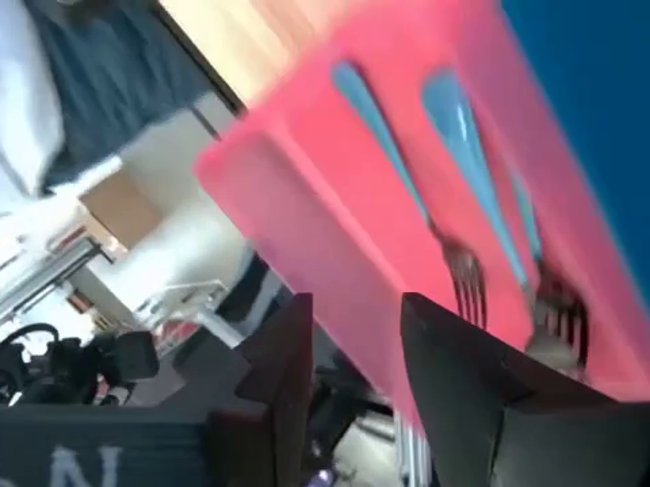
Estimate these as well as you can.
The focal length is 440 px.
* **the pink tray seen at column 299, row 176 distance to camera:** 30.3 centimeters
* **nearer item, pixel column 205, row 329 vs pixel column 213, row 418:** pixel column 213, row 418
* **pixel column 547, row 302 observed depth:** 23.4 centimeters
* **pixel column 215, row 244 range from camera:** 261.4 centimeters
